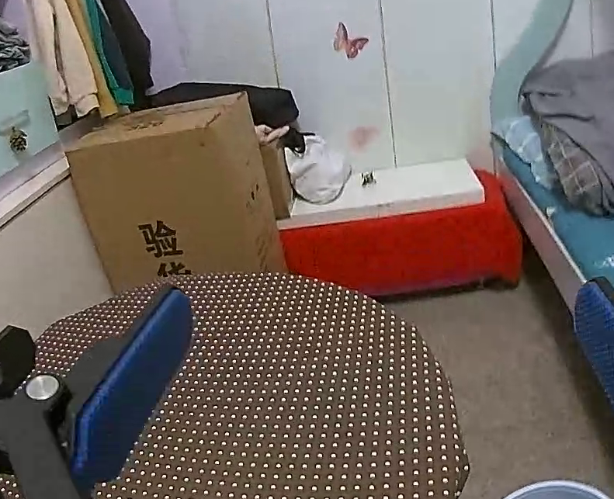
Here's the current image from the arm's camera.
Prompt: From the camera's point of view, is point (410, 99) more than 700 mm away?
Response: yes

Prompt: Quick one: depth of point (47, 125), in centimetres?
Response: approximately 119.3 cm

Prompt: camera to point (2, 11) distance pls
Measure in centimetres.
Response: approximately 105.9 cm

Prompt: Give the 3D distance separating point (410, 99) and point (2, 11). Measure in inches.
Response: approximately 56.0 in

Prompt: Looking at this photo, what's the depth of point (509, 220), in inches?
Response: approximately 57.5 in

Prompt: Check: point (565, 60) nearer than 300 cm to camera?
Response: yes

